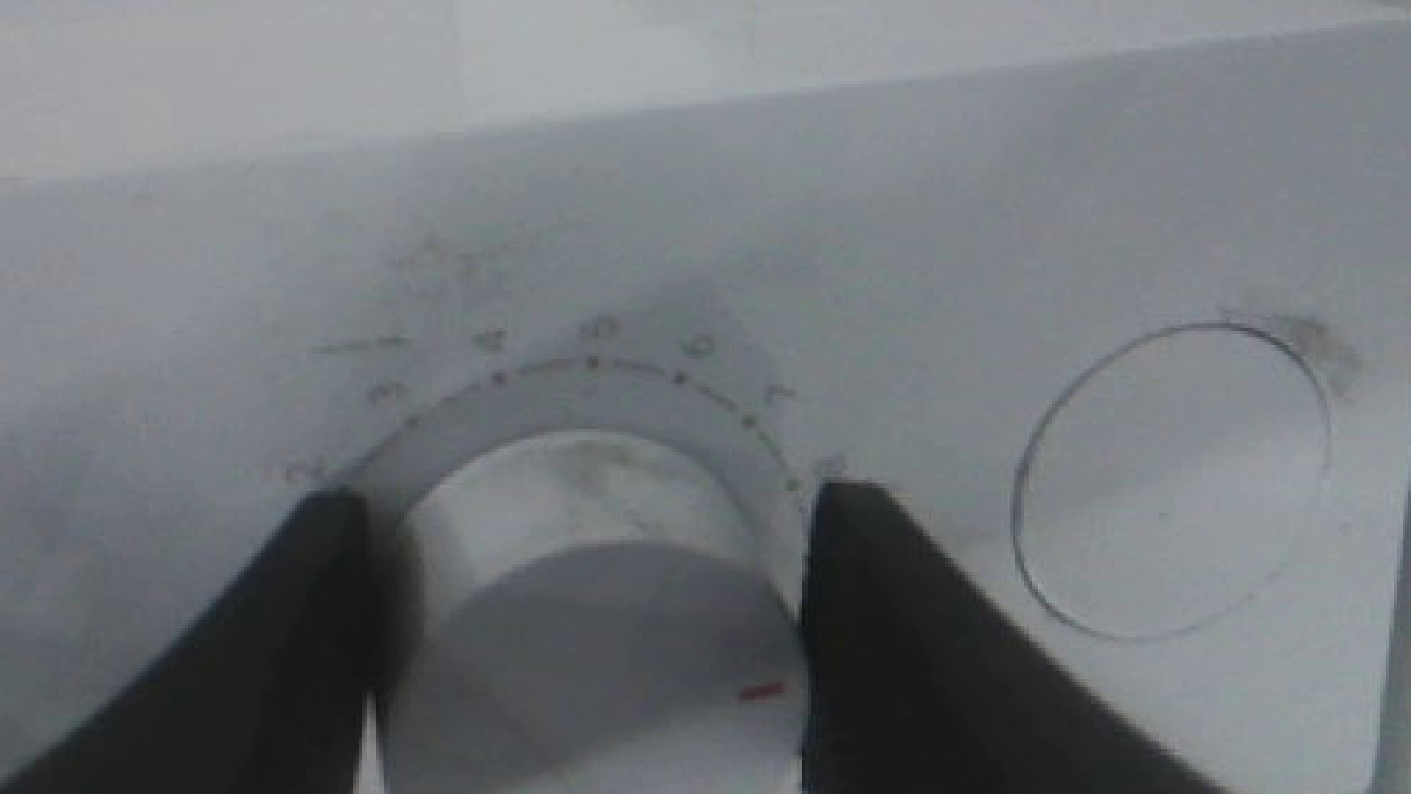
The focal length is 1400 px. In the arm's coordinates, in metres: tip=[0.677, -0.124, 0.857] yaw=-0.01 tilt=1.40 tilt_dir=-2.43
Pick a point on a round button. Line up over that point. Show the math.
Round button: pixel (1165, 472)
Spot straight below the gripper: (576, 597)
Error right in the image ≈ -0.002 m
Error up in the image ≈ -0.010 m, after correcting for the viewing angle (in raw pixels, the point is above the landing spot)
Image right, in the arm's axes = (cos(yaw), sin(yaw)) = (cos(-0.01), sin(-0.01)) = (1.000, -0.010)
Image up, in the arm's axes = (-sin(yaw), cos(yaw)) = (0.010, 1.000)
Move = error right × image right + error up × image up = -0.002 × (1.000, -0.010) + (-0.010) × (0.010, 1.000) = (-0.002, -0.010) m
Goal = tip + move = (0.677, -0.124) + (-0.002, -0.010) = (0.675, -0.134) m
Length of the move = √((-0.002)² + (-0.010)²) = 0.010 m
Already lined up (within 0.02 m)? 0.010 < 0.02, so yes
